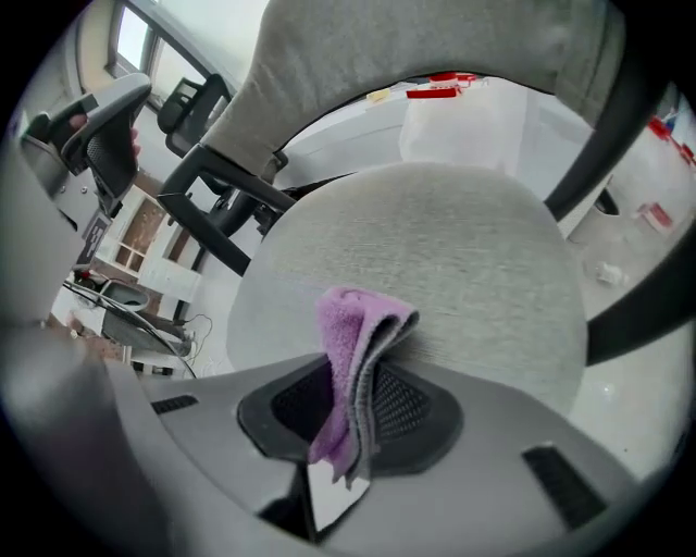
How much distance separates the camera from the spot at pixel (476,180)? Use a full sentence. The camera depth at the spot at pixel (476,180) is 5.6 inches.
Give the pixel coordinates of the cloth. (349,349)
What's the depth of the seat near (467,262) in this frame? Use a full sentence. From the viewpoint of this photo, the seat near (467,262) is 4.5 inches away.
